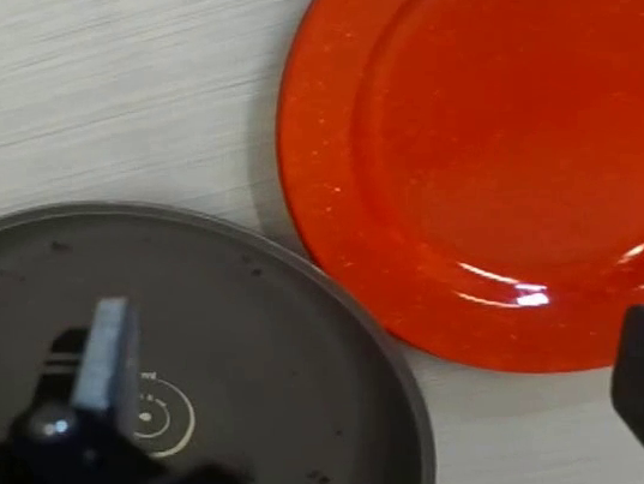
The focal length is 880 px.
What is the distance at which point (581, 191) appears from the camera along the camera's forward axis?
1.460 ft

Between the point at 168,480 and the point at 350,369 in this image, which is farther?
the point at 350,369

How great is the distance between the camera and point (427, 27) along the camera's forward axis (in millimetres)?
406

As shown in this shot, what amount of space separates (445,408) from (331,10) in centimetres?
23.5

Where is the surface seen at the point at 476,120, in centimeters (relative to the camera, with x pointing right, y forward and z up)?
(7.2, 42.7, 5.7)

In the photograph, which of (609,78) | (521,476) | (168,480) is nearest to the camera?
(168,480)

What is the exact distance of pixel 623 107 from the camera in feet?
1.406

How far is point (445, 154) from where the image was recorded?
43.4cm

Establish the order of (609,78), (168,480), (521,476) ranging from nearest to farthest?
(168,480) < (609,78) < (521,476)

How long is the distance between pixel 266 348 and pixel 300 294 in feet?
0.136

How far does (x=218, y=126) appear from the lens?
0.440m

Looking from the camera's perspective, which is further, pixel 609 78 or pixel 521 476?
pixel 521 476

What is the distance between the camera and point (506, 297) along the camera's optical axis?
461 mm

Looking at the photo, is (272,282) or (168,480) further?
(272,282)

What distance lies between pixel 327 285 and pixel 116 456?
310mm

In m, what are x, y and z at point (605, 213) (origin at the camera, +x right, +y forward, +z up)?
(0.136, 0.450, 0.014)

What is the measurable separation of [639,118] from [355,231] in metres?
0.140

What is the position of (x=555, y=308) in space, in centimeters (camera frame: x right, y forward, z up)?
(11.6, 46.1, -3.3)

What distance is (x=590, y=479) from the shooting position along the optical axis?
1.733 feet

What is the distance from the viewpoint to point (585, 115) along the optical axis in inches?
16.92

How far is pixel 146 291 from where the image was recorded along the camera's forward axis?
18.41 inches

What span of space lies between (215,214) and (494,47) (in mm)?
159

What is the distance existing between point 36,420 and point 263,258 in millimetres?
335
